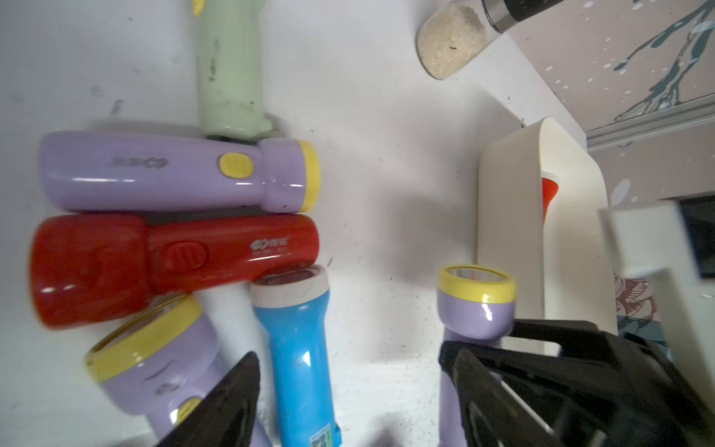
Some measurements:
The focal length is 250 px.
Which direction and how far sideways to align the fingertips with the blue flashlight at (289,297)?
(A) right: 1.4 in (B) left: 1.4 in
(B)
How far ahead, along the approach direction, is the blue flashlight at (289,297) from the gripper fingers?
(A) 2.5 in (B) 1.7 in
(B)
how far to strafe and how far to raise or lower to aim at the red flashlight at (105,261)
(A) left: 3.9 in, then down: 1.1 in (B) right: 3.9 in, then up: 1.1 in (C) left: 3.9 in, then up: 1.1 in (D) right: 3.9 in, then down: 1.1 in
(C)
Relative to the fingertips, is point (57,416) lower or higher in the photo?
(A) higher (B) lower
(B)
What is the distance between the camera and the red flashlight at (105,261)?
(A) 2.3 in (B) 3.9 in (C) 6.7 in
(B)
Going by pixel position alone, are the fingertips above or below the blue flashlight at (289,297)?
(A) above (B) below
(B)
